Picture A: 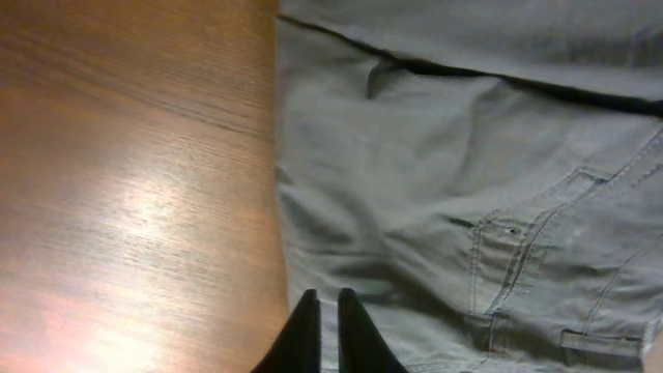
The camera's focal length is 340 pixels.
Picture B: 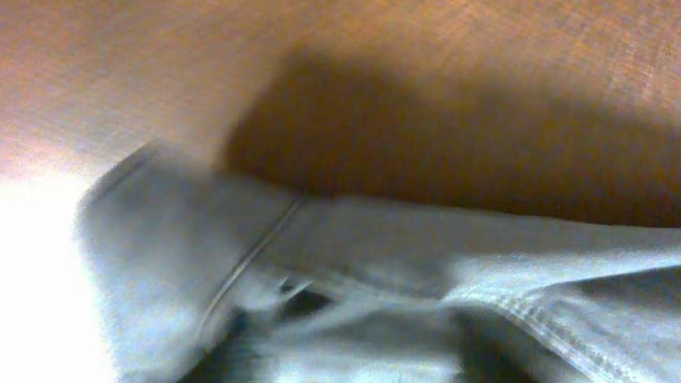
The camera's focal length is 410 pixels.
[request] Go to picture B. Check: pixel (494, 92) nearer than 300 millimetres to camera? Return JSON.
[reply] {"answer": true}
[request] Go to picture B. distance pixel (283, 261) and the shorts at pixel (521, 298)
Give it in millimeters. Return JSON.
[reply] {"answer_mm": 84}
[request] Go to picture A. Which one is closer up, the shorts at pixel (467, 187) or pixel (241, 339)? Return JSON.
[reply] {"answer": "shorts at pixel (467, 187)"}
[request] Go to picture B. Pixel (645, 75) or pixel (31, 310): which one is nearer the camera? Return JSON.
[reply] {"answer": "pixel (645, 75)"}
